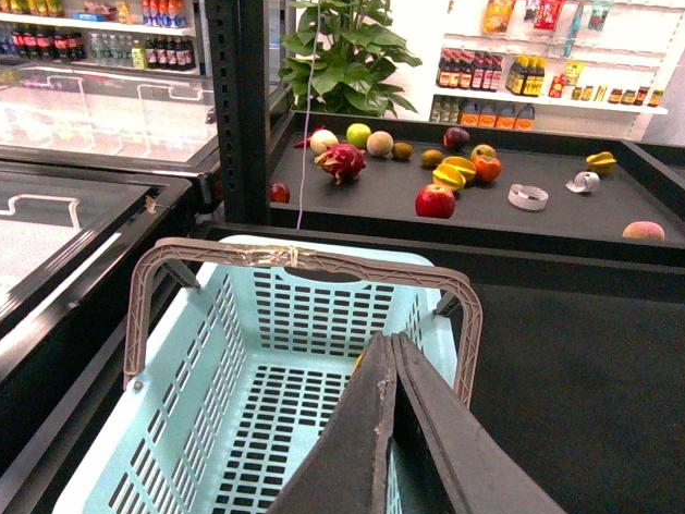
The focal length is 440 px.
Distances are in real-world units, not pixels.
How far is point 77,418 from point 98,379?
55 millimetres

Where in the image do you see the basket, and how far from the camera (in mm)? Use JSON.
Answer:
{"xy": [312, 316], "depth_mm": 634}

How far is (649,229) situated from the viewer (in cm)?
101.2

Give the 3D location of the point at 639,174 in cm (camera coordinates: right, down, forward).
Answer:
(96.4, -26.7, 139.7)

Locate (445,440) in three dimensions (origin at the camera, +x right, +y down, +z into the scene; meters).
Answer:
(0.016, 0.028, 0.066)

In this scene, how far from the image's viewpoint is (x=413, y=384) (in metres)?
0.08

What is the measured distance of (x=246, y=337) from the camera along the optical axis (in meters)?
0.64

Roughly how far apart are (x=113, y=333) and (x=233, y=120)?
404mm

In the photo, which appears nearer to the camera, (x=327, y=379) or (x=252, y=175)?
(x=327, y=379)

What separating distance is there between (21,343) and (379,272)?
1.264 ft

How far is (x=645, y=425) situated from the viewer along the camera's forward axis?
2.000 feet

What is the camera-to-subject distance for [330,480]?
0.189ft

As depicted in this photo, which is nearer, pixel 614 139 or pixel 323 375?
pixel 323 375

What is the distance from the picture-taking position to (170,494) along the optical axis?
407 mm

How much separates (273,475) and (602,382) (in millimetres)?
518

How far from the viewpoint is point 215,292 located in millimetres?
520

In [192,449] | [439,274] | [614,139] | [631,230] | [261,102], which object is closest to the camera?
[439,274]

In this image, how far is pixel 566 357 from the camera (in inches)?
27.87
